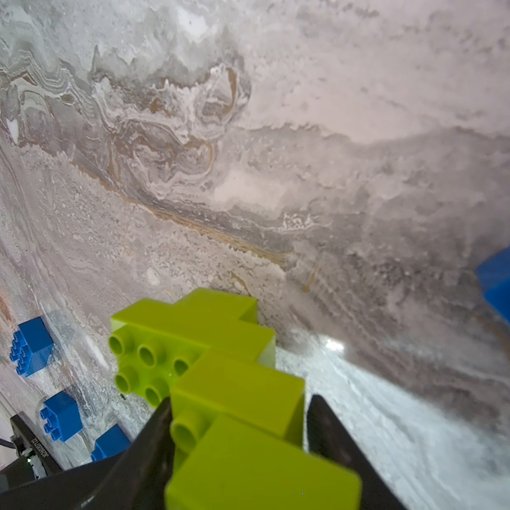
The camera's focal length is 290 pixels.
Sideways, where's the blue brick at (111, 443) compared to the fingertips? Reply in plain English.
The left-right offset of the blue brick at (111, 443) with respect to the end effector is 104 mm to the left.
How much higher or lower than the tool line is the blue brick at (111, 443), as seen by the wrist camera? Reply in plain English.
The TCP, moving up or down in the tool frame to center on the blue brick at (111, 443), needs to go 148 mm down.
Please report the distance between the fingertips and the lime-green lego at (228, 385). Reply in plain English.
From the end effector fingertips to the lime-green lego at (228, 385) it is 19 mm.
Is the blue brick at (111, 443) still farther away than 100 mm along the line the tool tip is pointing?
No.
